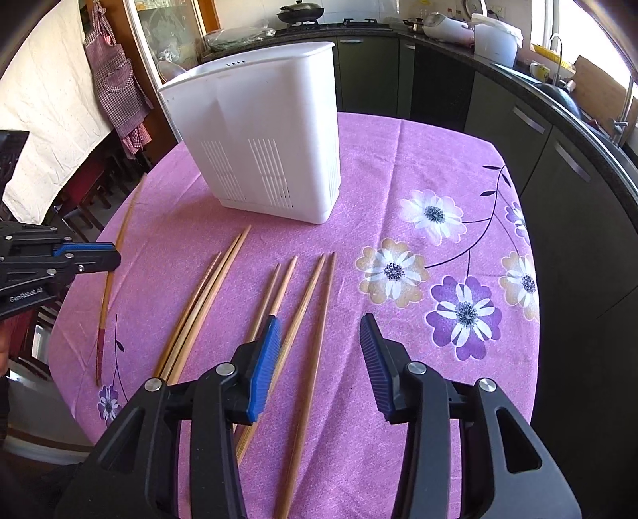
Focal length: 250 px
Operator: Report the depth value at point [257, 308]. Use cm. Answer in a sentence.
Robot: Point [257, 308] sits about 19.6 centimeters away.
Operator: Report the depth value at point [449, 80]. Use cm. Answer in a sentence.
Robot: Point [449, 80] sits about 69.8 centimeters away.
Operator: Report the depth value at point [355, 225]. Use cm. Answer in a sentence.
Robot: Point [355, 225] sits about 23.0 centimeters away.
Operator: Report the depth value at point [318, 326]. Use cm. Answer in a sentence.
Robot: Point [318, 326] sits about 18.1 centimeters away.
Operator: Report the depth value at point [239, 295]. Use cm. Answer in a sentence.
Robot: Point [239, 295] sits about 20.5 centimeters away.
Operator: Report the depth value at point [163, 397]. Use cm. Answer in a sentence.
Robot: Point [163, 397] sits about 6.0 centimeters away.
